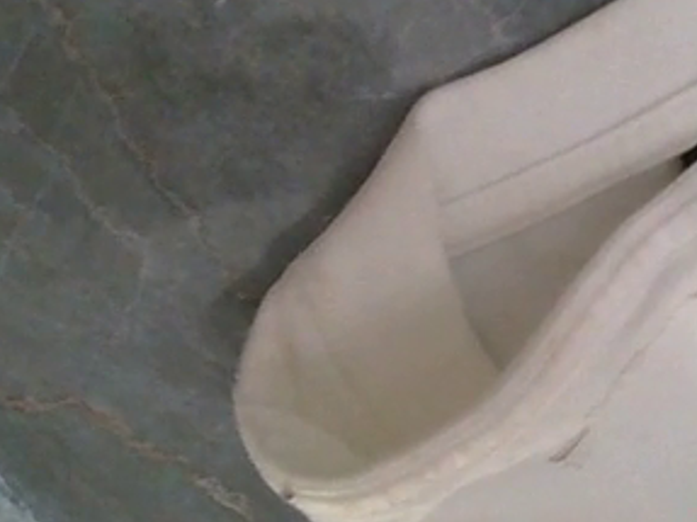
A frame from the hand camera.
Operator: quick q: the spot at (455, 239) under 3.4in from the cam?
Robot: no
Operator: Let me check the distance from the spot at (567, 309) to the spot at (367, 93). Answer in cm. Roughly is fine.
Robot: Going straight from the spot at (567, 309) to the spot at (367, 93) covers 5cm.
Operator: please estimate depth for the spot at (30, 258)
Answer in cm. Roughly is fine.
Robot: Relative to the camera, the spot at (30, 258) sits at a depth of 16cm.
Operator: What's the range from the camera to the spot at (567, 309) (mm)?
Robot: The spot at (567, 309) is at a depth of 163mm.
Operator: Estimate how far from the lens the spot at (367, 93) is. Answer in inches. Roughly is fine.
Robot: Along the camera's viewing axis, the spot at (367, 93) is 6in out.
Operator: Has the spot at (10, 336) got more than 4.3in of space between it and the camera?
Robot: yes
